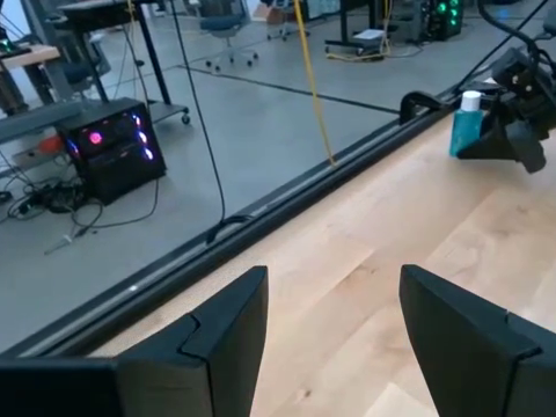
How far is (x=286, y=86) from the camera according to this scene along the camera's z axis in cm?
384.4

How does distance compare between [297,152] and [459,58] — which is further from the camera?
[459,58]

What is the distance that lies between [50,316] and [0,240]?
0.891 meters

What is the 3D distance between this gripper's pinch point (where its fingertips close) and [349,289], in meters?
0.257

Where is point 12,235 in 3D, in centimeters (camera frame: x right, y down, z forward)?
(-154.0, 15.8, 223.9)

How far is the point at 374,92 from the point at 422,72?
0.677 meters

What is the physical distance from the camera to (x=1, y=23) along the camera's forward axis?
234.8 cm

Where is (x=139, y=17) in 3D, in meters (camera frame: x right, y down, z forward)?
(-1.033, -1.428, 2.861)

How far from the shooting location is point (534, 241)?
0.366m

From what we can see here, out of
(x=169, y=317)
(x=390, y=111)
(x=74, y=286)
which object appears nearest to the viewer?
(x=169, y=317)

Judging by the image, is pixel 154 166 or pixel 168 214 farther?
pixel 154 166

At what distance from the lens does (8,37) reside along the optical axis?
232.3cm

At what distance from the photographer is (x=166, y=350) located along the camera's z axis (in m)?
0.061

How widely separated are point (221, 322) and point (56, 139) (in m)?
2.793

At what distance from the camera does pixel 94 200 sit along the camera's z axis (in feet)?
7.994

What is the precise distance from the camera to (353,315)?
0.327 meters

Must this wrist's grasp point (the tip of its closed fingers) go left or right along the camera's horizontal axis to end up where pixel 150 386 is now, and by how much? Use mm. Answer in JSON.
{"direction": "left", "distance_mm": 30}

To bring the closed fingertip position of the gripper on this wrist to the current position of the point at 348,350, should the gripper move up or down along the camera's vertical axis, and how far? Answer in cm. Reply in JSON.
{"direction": "down", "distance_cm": 9.5}

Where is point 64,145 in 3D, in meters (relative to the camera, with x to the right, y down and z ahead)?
(-1.265, -0.375, 2.283)

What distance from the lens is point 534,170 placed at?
0.407 metres

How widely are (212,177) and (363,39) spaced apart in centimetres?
291.8

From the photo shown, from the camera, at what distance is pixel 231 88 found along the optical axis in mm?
4077

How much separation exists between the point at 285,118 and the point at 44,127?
1.696 meters

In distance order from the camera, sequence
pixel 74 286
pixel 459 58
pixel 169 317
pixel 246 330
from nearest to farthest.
pixel 246 330 < pixel 169 317 < pixel 74 286 < pixel 459 58

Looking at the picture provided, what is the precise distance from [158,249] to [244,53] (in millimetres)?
3988

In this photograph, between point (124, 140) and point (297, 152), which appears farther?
point (297, 152)

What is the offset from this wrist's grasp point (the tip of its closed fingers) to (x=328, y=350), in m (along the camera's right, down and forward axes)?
(0.026, 0.096, 0.194)
